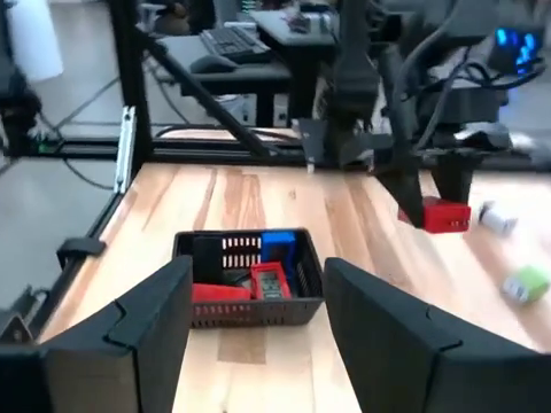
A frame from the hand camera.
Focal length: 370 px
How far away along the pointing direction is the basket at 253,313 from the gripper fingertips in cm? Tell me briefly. Close to 21.2 centimetres.
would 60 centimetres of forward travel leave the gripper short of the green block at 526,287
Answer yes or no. no
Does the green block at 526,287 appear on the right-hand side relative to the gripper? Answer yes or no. yes
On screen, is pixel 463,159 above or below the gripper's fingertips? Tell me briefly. Pixel 463,159 appears above the gripper's fingertips in the picture.
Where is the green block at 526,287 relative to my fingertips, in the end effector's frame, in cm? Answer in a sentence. The gripper should go 31.4 centimetres right, 16.3 centimetres down and 24.7 centimetres forward.
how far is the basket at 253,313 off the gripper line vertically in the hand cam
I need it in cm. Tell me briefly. Move 17.0 centimetres down.
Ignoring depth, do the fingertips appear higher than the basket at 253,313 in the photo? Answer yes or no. Yes.
